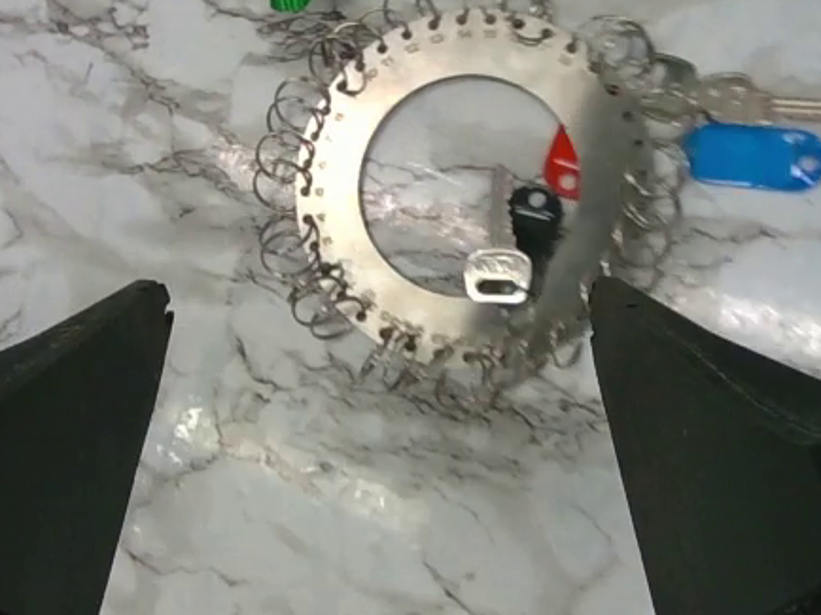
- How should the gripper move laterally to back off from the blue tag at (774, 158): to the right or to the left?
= left
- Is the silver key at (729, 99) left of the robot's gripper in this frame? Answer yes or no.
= No
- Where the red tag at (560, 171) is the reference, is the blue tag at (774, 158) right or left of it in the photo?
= right
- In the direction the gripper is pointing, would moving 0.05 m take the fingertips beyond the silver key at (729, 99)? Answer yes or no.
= No
